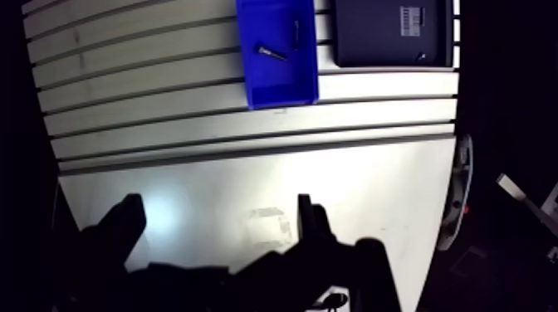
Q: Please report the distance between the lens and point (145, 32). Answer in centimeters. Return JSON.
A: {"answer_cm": 45.7}
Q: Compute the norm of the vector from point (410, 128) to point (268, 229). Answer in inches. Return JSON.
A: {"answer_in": 13.0}
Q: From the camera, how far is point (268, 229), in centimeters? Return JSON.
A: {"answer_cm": 60.5}
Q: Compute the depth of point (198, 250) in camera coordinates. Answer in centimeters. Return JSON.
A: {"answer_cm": 62.4}
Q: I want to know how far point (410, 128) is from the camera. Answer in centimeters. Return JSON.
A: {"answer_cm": 54.6}
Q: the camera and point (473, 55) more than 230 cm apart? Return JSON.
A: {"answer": false}
